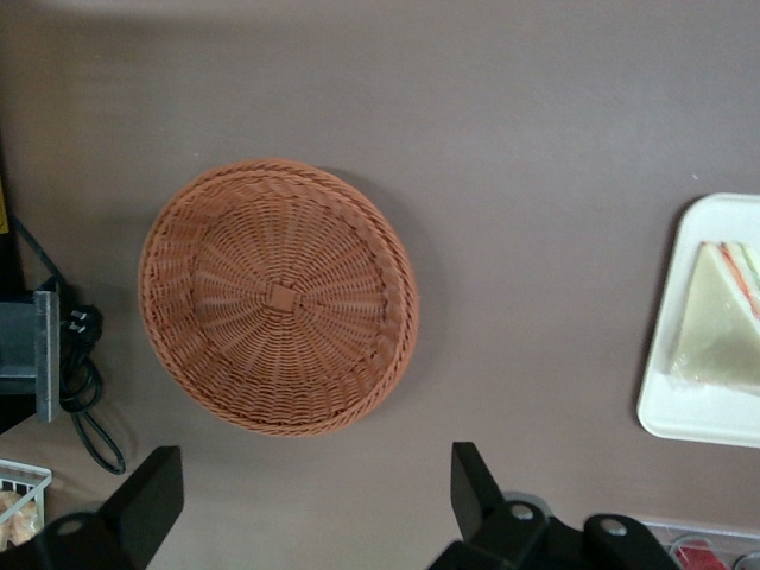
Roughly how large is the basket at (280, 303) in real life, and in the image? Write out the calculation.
Actual span ≈ 29.0 cm
Opposite edges: (176, 195), (382, 400)
Span in pixels = sqrt((382 - 176)^2 + (400 - 195)^2) = 291 px
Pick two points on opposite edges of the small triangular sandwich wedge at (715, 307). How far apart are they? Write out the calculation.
Actual span ≈ 14.6 cm
Opposite edges: (715, 244), (715, 382)
Span in pixels = 382 - 244 = 138 px
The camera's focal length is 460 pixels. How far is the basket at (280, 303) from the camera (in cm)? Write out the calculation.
Distance = focal length * actual span / span in pixels = 460 * 29.0 / 291 = 45.8 cm
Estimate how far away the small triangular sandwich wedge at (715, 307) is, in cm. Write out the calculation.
Distance = focal length * actual span / span in pixels = 460 * 14.6 / 138 = 48.7 cm
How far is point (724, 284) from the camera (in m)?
0.46
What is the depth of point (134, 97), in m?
0.48
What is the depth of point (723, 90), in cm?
42.4
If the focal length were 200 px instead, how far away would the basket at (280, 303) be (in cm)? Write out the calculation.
Distance = focal length * actual span / span in pixels = 200 * 29.0 / 291 = 19.9 cm
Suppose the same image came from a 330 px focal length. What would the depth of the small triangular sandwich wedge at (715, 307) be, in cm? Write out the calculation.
Distance = focal length * actual span / span in pixels = 330 * 14.6 / 138 = 34.9 cm
